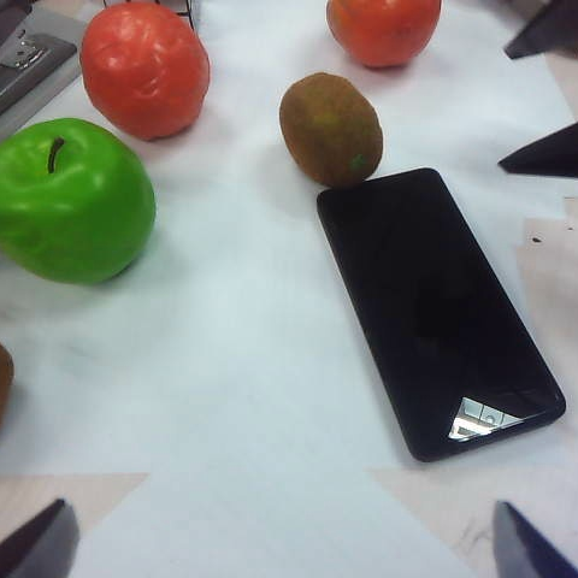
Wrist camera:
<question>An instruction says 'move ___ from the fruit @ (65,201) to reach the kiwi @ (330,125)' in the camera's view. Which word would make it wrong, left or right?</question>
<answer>left</answer>
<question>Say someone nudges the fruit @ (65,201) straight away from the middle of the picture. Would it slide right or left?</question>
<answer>left</answer>
